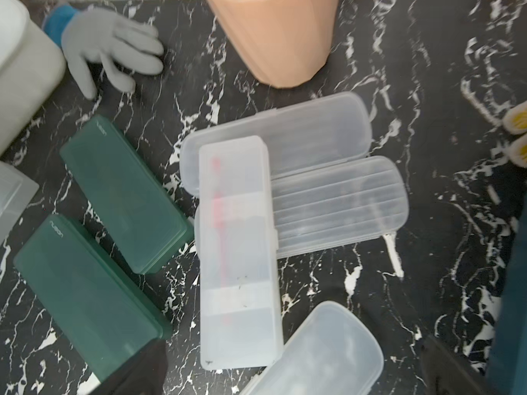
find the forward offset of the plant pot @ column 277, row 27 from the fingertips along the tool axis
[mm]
Around 208 millimeters

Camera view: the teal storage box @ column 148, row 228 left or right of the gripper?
Left

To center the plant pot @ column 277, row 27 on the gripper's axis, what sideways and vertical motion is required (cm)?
1.9 centimeters left, 11.5 centimeters up

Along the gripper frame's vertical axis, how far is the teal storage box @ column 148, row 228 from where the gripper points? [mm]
56 millimeters down

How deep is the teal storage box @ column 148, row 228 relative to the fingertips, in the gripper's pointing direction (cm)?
Around 16.9 centimeters

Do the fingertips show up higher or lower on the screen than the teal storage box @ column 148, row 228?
Lower

